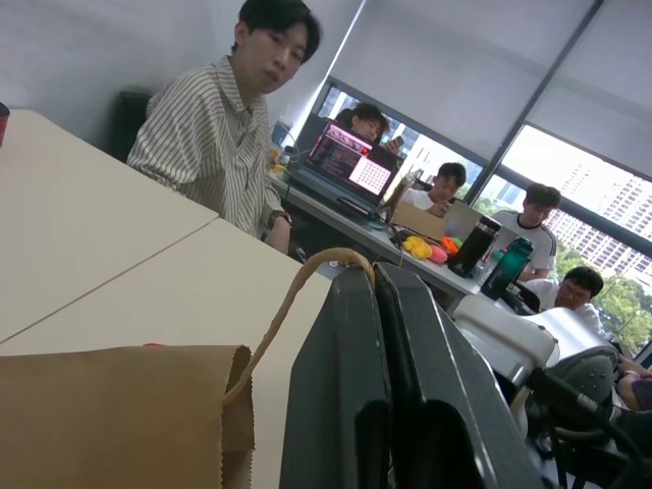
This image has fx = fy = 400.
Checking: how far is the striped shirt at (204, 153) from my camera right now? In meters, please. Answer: about 0.882m
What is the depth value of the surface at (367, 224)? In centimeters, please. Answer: about 131.7cm
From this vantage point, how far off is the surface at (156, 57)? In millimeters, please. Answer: about 927mm
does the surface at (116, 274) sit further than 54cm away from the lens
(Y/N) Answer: N
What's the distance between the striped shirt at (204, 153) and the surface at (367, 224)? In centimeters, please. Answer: about 60.8cm
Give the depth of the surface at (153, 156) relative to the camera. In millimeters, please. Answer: about 794mm
